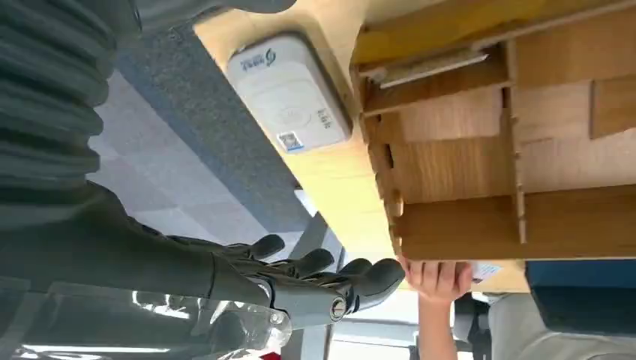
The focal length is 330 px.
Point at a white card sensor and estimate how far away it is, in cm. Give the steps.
Pixel: (289, 94)
Edges: (260, 39), (312, 149)
Size in pixels = √((312 - 260)² + (149 - 39)²) = 122 px
Actual size ≈ 12.2 cm
Distance from the camera = focal length · actual size / size in pixels = 330 · 12.2 / 122 = 33.0 cm
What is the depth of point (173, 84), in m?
1.361
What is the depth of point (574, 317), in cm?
40.2
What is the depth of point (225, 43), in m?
0.309
